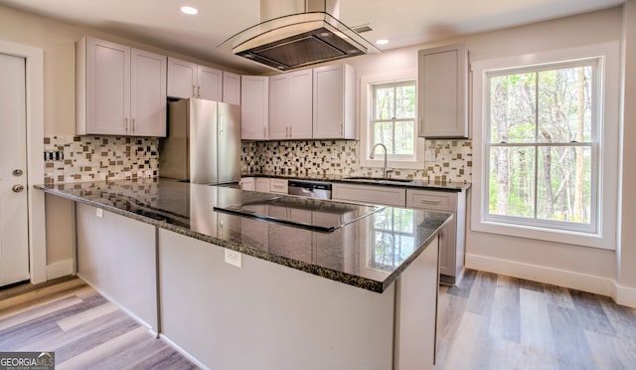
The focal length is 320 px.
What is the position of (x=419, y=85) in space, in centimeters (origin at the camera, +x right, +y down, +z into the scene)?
(103, -101, 325)

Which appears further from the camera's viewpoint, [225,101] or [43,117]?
[225,101]

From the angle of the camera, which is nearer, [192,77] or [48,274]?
[48,274]

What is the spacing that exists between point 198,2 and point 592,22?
3307 millimetres

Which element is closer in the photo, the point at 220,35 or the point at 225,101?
the point at 220,35

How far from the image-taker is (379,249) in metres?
1.05

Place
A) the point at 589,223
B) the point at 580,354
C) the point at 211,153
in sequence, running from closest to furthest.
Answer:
the point at 580,354 → the point at 589,223 → the point at 211,153

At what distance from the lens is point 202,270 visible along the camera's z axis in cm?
160

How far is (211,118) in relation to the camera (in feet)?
12.0

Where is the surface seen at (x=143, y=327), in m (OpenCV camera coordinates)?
(-1.14, 0.93, 2.12)

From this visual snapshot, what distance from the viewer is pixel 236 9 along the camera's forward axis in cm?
276

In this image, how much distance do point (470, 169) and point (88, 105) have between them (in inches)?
146

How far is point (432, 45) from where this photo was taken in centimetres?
349

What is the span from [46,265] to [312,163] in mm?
2988

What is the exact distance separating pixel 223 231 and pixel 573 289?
3.12 m

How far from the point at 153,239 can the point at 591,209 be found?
351cm

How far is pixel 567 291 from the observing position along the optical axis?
9.09 feet

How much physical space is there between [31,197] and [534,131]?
464 centimetres

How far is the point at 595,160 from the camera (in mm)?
2799

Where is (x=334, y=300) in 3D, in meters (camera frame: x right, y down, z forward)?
(0.06, 0.41, 1.14)

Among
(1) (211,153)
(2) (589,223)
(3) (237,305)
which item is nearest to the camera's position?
(3) (237,305)

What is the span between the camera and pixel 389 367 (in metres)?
1.06

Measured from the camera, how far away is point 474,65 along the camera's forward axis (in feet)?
10.6
